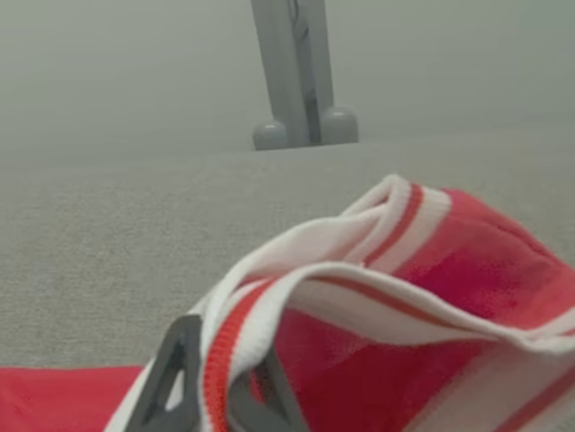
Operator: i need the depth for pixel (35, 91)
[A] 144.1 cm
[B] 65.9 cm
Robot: [B]
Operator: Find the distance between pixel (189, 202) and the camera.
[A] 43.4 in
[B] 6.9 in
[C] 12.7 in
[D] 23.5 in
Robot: [C]
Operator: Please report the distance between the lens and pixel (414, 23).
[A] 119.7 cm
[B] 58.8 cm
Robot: [B]
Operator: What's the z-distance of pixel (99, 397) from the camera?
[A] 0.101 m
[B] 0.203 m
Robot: [B]
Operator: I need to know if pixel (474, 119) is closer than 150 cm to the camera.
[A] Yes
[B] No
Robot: [A]
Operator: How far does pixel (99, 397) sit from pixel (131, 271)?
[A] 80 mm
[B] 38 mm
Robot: [A]
